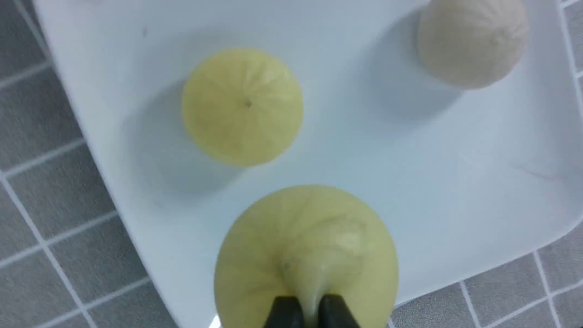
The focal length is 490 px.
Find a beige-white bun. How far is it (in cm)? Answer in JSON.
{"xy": [472, 43], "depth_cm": 22.0}
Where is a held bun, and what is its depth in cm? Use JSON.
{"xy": [311, 234], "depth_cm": 11.9}
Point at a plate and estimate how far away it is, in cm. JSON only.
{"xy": [479, 163], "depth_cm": 27.0}
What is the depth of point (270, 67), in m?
0.21
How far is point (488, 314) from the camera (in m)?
0.29
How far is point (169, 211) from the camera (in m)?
0.25
